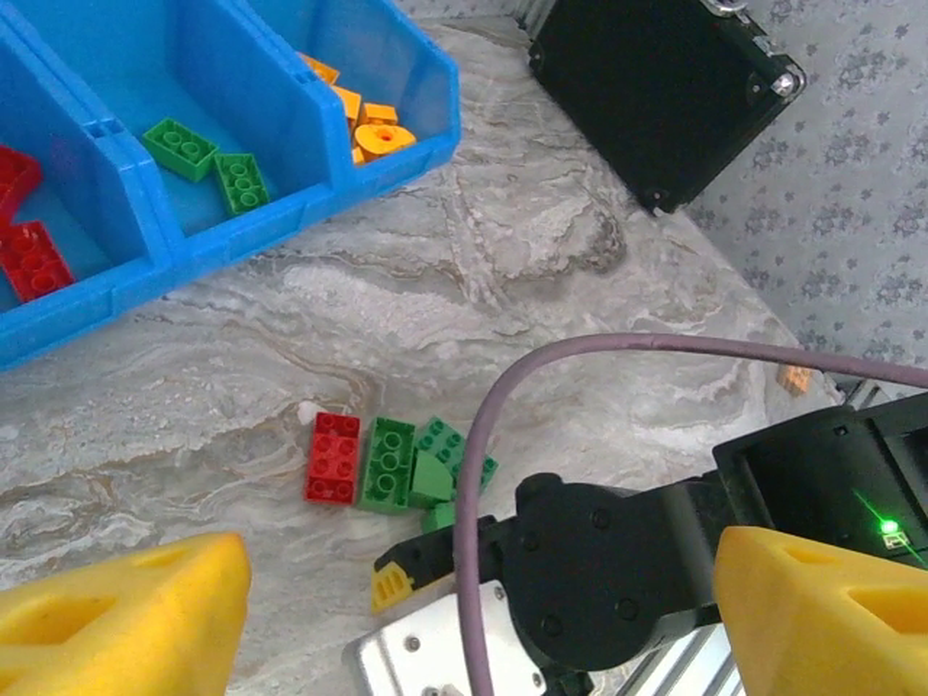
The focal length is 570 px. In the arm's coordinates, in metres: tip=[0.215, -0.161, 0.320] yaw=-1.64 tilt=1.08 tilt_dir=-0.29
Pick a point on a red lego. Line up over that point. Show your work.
Red lego: pixel (36, 271)
Spot straight below the gripper: (278, 680)
Error right in the picture ≈ -0.197 m
Error up in the picture ≈ 0.220 m
Picture right, in the arm's axes = (cos(yaw), sin(yaw)) = (cos(-1.64), sin(-1.64)) = (-0.069, -0.998)
Picture up, in the arm's axes = (-sin(yaw), cos(yaw)) = (0.998, -0.069)
Move = error right * picture right + error up * picture up = -0.197 * (-0.069, -0.998) + 0.220 * (0.998, -0.069) = (0.233, 0.181) m
Goal = tip + move = (0.215, -0.161) + (0.233, 0.181) = (0.448, 0.020) m
Distance to move = sqrt(0.233^2 + 0.181^2) = 0.295 m
Lined up already (within 0.02 m)? 0.295 >= 0.02, so no
